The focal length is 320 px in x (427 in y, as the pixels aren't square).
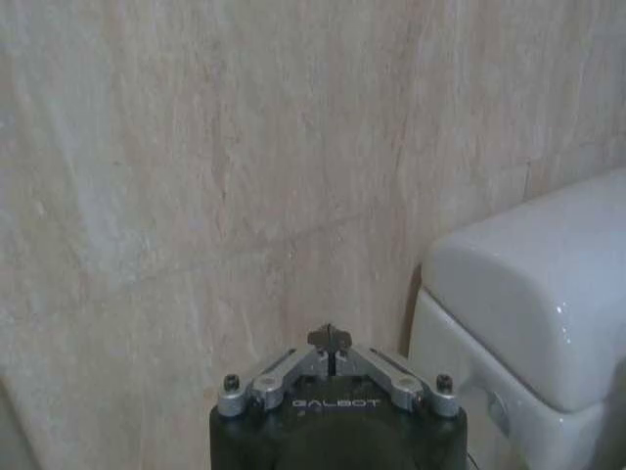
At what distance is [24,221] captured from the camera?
22.0 cm

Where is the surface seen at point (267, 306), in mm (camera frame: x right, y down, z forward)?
(-47, 46, 300)

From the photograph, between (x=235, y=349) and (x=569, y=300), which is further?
(x=235, y=349)

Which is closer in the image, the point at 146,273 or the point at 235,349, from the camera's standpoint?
the point at 146,273

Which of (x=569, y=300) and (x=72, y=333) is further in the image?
(x=72, y=333)

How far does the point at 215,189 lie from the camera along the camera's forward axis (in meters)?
0.262

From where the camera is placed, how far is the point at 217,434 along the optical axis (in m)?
0.113

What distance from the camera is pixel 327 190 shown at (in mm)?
300

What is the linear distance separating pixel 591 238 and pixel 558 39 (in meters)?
0.223

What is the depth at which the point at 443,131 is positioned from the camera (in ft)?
1.114

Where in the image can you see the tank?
(529, 295)

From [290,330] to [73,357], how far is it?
0.178 m

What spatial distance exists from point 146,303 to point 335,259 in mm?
171

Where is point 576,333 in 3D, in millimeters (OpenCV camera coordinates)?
(172, 45, 209)

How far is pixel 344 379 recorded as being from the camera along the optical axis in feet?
0.456

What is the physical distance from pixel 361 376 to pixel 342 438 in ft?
0.123

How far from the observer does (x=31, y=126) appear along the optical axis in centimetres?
21.2

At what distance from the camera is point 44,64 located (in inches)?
8.18
